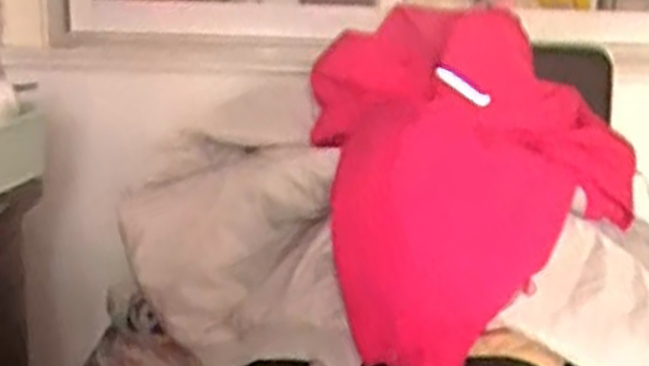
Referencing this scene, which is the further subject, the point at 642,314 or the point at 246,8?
the point at 246,8

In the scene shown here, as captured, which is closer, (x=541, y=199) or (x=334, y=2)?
(x=541, y=199)

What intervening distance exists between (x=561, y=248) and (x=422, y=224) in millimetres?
192

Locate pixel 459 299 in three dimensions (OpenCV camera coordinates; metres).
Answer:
(0.164, 0.142, 1.191)

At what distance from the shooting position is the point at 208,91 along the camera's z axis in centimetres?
174.7

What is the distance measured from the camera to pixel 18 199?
140.2cm

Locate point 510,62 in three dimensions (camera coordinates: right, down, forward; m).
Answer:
(0.276, -0.180, 1.468)

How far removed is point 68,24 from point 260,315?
4.176ft

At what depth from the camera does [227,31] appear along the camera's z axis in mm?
2058

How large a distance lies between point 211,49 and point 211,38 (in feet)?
0.220

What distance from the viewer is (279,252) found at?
1344mm

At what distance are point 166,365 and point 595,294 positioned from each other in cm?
64.6

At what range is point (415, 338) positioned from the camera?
1198 mm

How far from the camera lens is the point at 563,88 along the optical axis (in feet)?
4.850

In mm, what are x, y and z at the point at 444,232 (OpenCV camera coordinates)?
(144, 59, 1177)

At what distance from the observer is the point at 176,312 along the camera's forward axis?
1.371 meters

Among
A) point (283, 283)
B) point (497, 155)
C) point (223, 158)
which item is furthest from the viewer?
point (223, 158)

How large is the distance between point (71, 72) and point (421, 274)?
888mm

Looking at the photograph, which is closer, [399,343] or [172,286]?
[399,343]

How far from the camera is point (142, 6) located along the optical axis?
2231 mm

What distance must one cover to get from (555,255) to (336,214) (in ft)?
0.923

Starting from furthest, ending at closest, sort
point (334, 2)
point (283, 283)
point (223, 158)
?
point (334, 2), point (223, 158), point (283, 283)

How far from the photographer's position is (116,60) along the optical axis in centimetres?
176.5
